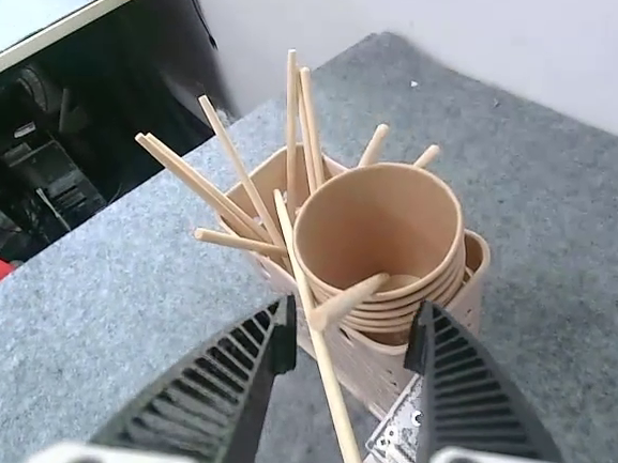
Who's closer to the camera, the surface at x=584, y=180 or the surface at x=370, y=101? Reply in plain English.
The surface at x=584, y=180 is closer.
Who's closer to the camera, the surface at x=523, y=259 or the surface at x=20, y=356? Reply in plain English.
The surface at x=523, y=259 is closer.
So is the surface at x=503, y=207 further from the camera than 100 cm, would you say?
No.
I want to know how far the surface at x=120, y=366 is from the camera. Measure in centimetres. Reply in plain English.
Estimated at 44.3 cm.
